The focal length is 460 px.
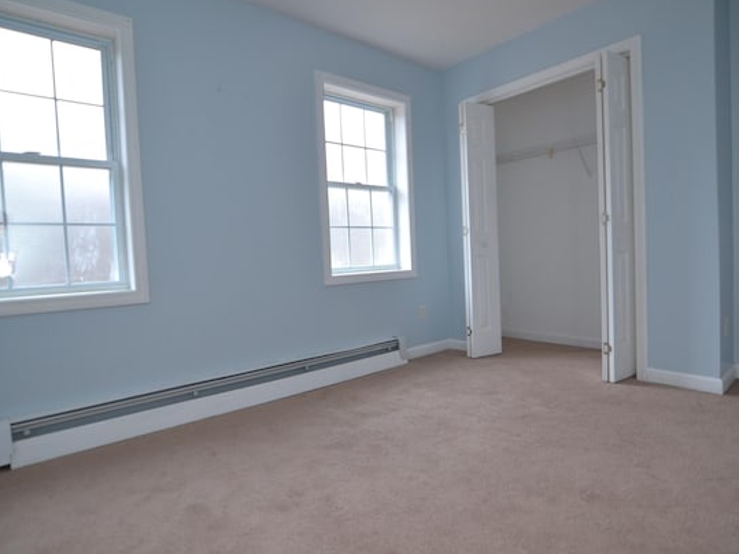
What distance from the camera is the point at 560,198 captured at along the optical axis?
4.88m

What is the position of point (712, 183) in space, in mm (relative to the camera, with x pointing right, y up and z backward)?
(2231, 611, -2952)

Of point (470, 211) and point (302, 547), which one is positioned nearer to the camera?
point (302, 547)

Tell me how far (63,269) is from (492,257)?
3.44m

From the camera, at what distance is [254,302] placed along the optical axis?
335 centimetres

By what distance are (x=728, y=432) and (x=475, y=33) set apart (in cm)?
342

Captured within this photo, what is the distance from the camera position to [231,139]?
3225 millimetres

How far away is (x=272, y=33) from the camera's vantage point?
11.3ft

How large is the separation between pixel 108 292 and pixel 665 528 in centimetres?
290

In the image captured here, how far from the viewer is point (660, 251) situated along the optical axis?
127 inches

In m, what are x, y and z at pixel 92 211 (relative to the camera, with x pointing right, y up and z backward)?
(-1.63, 0.38, -2.77)

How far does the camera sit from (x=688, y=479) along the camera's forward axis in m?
1.93

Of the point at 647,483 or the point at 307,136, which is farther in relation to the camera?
the point at 307,136

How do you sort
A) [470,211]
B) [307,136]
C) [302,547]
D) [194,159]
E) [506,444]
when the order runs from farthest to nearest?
1. [470,211]
2. [307,136]
3. [194,159]
4. [506,444]
5. [302,547]

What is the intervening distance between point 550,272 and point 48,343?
4490mm

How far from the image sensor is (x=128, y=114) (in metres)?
2.78

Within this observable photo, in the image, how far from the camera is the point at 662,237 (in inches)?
126

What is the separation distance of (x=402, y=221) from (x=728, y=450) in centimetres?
300

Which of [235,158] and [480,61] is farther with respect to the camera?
[480,61]

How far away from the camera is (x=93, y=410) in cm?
263

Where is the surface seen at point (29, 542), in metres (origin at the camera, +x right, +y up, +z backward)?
(-1.27, -1.00, -1.77)

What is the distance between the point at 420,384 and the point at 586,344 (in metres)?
2.15

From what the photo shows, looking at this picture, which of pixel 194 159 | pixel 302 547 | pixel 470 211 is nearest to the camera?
pixel 302 547
